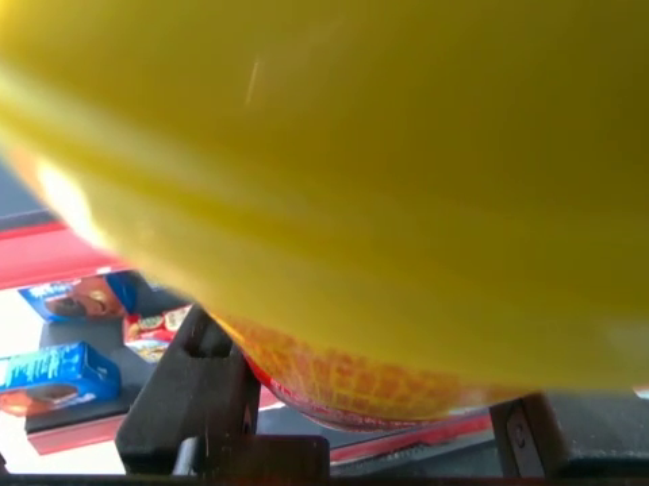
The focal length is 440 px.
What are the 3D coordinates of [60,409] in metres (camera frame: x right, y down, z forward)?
(-0.335, 0.212, 0.556)

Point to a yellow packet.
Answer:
[372, 176]

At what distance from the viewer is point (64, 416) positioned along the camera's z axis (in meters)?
0.553

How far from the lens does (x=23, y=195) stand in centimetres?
28.4

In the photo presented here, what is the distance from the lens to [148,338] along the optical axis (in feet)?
1.774

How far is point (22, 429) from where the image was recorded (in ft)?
1.819

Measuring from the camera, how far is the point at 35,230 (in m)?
0.274

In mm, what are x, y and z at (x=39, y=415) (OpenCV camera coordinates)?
(-360, 218, 554)

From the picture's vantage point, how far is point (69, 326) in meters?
0.601

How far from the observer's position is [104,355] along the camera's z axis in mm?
575

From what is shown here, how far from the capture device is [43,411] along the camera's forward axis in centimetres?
55.3
